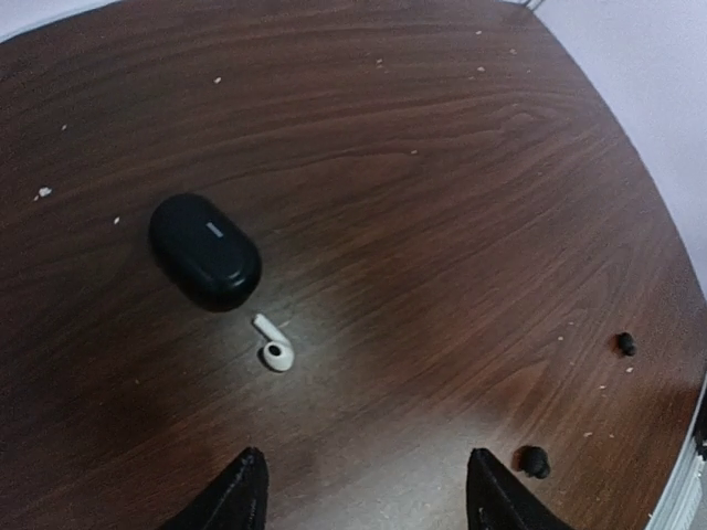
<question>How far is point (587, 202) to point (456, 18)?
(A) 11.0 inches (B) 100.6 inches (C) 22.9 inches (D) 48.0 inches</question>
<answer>(A) 11.0 inches</answer>
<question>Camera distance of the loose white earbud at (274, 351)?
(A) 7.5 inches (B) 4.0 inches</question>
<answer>(A) 7.5 inches</answer>
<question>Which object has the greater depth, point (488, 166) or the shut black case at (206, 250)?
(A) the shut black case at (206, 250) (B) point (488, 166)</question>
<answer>(B) point (488, 166)</answer>
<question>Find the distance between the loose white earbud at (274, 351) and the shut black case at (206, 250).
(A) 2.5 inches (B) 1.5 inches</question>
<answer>(A) 2.5 inches</answer>
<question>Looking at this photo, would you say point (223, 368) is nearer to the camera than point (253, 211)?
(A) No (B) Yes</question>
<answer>(B) Yes</answer>
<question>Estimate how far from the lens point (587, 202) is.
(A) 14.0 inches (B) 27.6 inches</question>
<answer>(A) 14.0 inches</answer>
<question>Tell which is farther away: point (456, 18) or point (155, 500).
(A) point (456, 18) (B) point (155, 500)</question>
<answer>(A) point (456, 18)</answer>
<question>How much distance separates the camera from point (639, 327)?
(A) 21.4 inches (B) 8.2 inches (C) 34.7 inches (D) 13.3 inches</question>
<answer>(D) 13.3 inches</answer>
